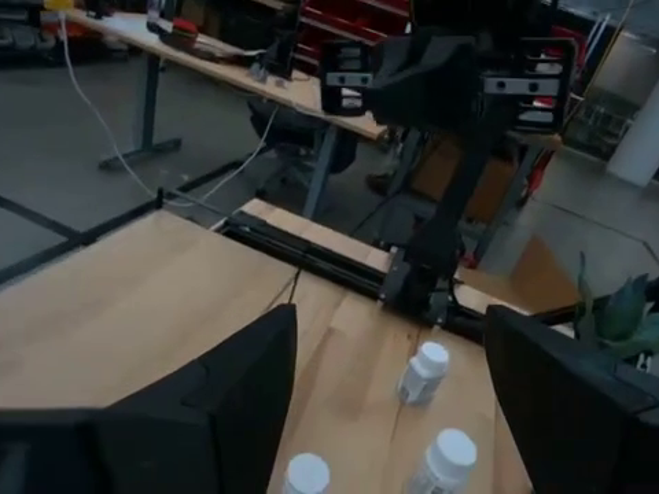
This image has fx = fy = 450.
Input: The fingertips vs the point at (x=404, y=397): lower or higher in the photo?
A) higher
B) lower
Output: A) higher
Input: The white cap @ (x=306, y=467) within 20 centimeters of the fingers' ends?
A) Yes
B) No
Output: B) No
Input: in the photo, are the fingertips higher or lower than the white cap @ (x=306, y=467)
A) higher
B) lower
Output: A) higher
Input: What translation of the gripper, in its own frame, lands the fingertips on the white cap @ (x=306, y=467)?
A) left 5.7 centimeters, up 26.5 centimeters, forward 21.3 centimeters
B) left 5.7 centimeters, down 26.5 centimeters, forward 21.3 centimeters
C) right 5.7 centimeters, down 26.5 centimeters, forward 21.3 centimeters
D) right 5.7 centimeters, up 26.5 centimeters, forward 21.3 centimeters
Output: B) left 5.7 centimeters, down 26.5 centimeters, forward 21.3 centimeters
